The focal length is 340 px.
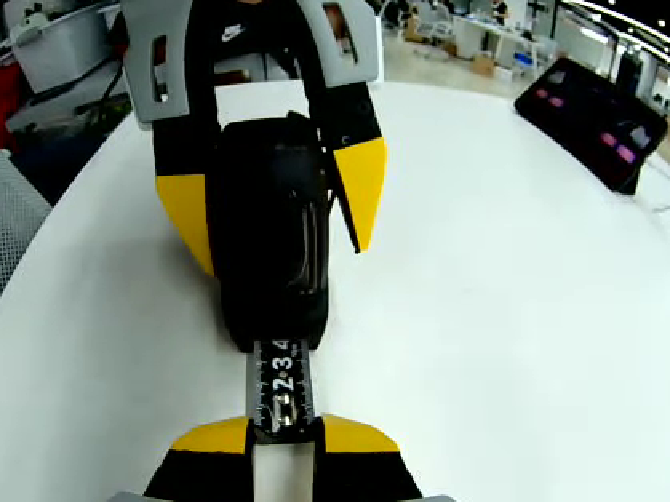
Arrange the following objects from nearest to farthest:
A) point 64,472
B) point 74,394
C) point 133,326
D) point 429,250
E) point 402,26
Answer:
point 64,472 → point 74,394 → point 133,326 → point 429,250 → point 402,26

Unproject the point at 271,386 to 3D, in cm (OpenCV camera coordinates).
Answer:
(-2.4, 5.4, 12.6)

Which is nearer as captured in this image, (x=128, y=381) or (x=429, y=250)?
(x=128, y=381)

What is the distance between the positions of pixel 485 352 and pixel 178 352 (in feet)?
0.498

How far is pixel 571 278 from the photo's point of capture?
0.196 metres

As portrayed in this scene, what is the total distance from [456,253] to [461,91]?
0.371 m

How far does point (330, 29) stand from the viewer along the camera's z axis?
0.105 m

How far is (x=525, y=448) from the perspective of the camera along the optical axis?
0.391ft

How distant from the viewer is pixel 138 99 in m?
0.108

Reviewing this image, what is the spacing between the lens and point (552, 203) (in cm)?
25.8

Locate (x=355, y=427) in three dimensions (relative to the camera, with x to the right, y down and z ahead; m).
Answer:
(0.008, 0.053, 0.092)

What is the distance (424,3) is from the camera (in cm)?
331.7

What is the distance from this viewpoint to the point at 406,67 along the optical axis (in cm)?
297.2

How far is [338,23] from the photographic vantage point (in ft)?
0.352

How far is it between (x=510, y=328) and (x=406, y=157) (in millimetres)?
172

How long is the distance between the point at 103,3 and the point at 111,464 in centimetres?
138.5

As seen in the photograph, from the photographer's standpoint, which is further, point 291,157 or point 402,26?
point 402,26

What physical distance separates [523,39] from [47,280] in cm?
475.3

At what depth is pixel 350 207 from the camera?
136 millimetres

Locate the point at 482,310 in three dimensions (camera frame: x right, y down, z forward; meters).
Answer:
(0.082, 0.033, 0.173)

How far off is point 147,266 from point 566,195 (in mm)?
358

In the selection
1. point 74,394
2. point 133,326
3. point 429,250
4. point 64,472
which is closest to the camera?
point 64,472
